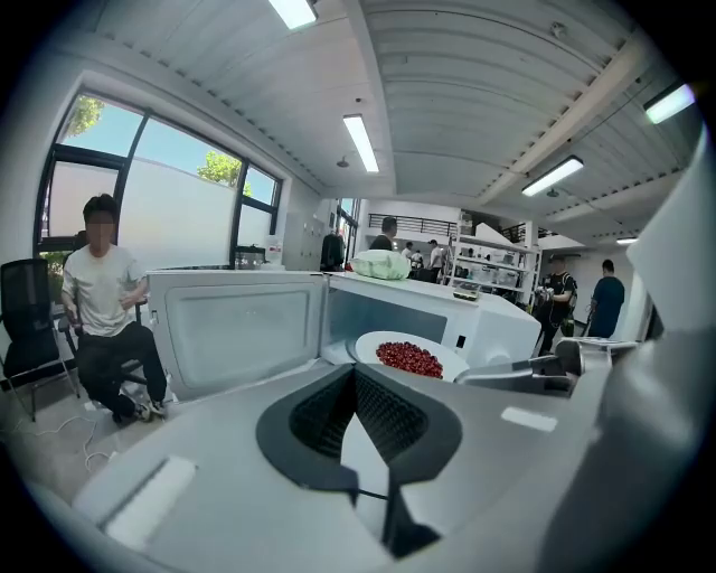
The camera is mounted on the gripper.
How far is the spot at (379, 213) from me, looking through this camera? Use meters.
About 4.755m from the camera.
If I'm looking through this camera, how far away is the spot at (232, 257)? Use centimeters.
Approximately 231.8cm.
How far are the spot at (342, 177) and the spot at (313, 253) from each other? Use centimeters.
approx 180.5cm
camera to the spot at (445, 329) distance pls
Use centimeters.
The spot at (445, 329) sits about 26.8cm away.
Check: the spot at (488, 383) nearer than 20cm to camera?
Yes.
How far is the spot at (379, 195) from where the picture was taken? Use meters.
Its depth is about 3.568m.
